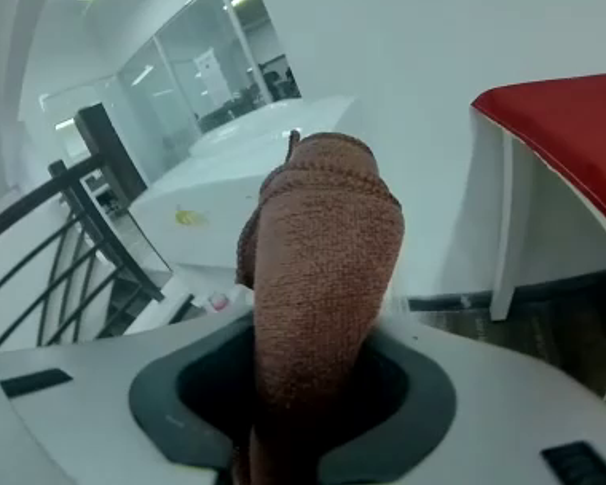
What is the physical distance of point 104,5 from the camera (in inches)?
64.87

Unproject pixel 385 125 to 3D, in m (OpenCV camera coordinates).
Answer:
(0.193, -0.262, 0.493)

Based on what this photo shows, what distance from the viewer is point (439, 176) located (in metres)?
0.529

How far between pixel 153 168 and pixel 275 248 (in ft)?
15.404

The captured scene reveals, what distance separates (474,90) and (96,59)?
4.765m

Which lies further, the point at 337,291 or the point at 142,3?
the point at 142,3

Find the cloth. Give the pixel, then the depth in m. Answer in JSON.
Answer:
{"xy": [324, 256], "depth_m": 0.078}

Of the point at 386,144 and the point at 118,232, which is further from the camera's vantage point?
the point at 118,232

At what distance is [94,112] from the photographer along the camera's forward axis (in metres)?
0.918

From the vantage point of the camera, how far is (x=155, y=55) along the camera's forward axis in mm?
2336

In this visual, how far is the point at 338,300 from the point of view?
0.251 feet

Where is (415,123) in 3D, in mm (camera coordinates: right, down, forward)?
(257, -256, 466)

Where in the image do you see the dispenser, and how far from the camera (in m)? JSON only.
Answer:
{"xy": [233, 174], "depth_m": 0.185}

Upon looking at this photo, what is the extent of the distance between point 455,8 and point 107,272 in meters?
3.139

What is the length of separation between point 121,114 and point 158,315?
3.664m

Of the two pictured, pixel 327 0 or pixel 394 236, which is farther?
pixel 327 0

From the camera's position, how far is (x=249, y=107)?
8.396 ft

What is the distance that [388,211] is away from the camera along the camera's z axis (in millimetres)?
88

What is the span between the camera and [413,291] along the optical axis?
0.826 meters
